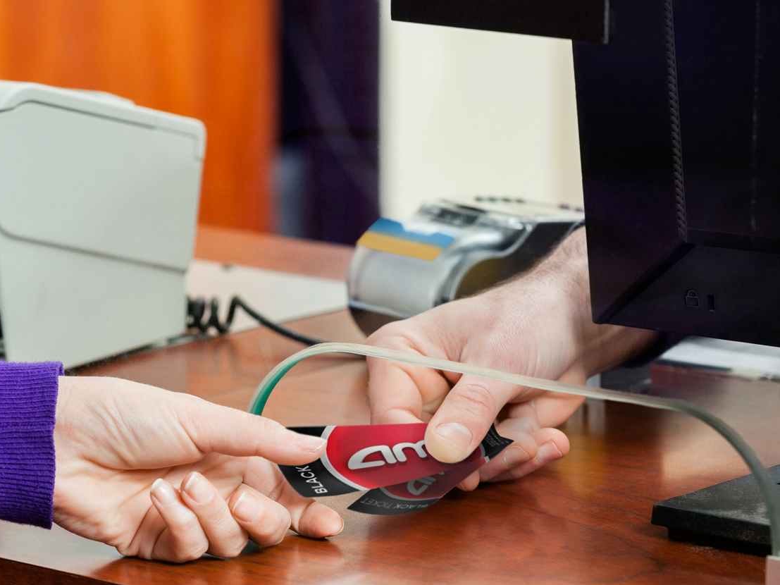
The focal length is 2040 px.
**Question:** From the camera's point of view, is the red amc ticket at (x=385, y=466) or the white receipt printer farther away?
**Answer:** the white receipt printer

